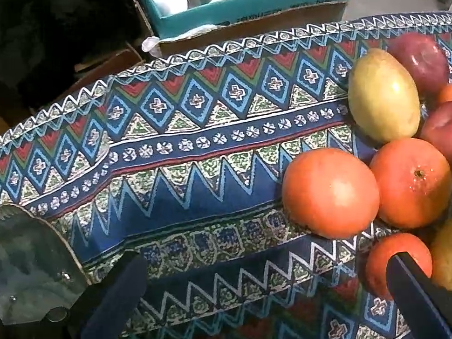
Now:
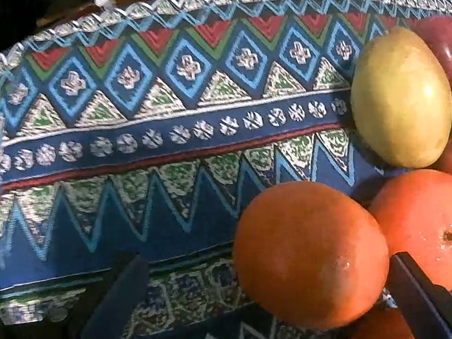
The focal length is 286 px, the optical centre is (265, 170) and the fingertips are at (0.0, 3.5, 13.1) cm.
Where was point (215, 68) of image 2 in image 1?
[254, 92]
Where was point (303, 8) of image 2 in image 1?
[309, 44]
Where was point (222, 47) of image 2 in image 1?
[258, 77]
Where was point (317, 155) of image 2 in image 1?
[330, 143]
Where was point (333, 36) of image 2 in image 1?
[333, 61]
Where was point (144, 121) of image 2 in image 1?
[212, 128]
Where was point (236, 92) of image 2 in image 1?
[270, 106]
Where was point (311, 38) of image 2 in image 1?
[317, 64]
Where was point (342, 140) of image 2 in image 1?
[347, 132]
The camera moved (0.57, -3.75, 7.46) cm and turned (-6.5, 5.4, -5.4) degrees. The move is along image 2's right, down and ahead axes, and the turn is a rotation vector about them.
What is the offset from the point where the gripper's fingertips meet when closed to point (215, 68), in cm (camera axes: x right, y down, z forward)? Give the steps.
Match in image 1: (254, 92)
Lens distortion: too large to triangulate
Estimated depth ≈ 16.1 cm
Right of the camera ≈ -3.0 cm
Down from the camera ≈ -6.1 cm
Offset = (right, down, depth) − fingertips = (-3.0, -6.1, 16.1) − (0.0, 3.5, 13.1) = (-3.0, -9.6, 3.0) cm
Would the fingertips close on that exact spot? no
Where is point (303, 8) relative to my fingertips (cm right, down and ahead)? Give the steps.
Match in image 1: (309, 44)
Lens distortion: too large to triangulate
Estimated depth ≈ 17.8 cm
Right of the camera ≈ 2.7 cm
Down from the camera ≈ -11.5 cm
Offset = (right, down, depth) − fingertips = (2.7, -11.5, 17.8) − (0.0, 3.5, 13.1) = (2.7, -15.0, 4.7) cm
Would the fingertips close on that exact spot? no
